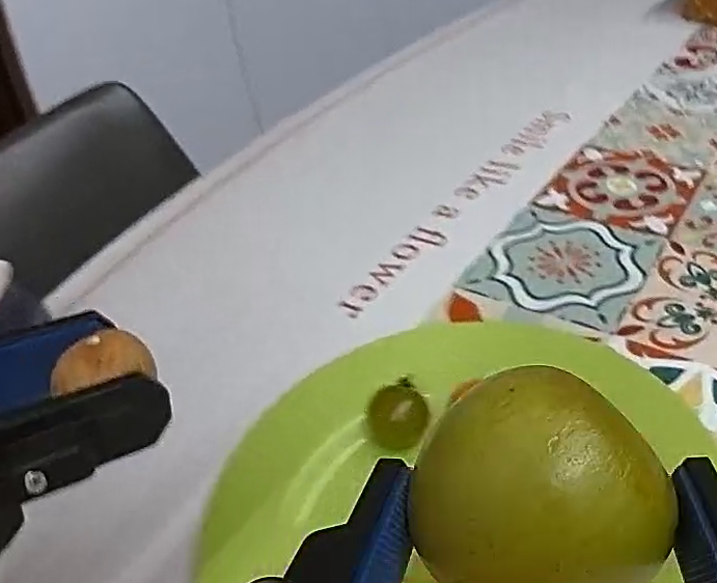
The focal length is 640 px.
Operator: Report the depth value at the spot at (258, 558). In millimetres, please. Leave out the unit.
Robot: 252
Operator: What's the depth of the spot at (453, 381) in this frame, in millimetres? Leave out the unit.
Robot: 297
Operator: Say the depth of the spot at (588, 76). In millimetres, please. Leave out the unit.
Robot: 564
Operator: Checking: how far is the spot at (542, 407) from the spot at (523, 302), in millimetres? Leave out the unit.
Robot: 251
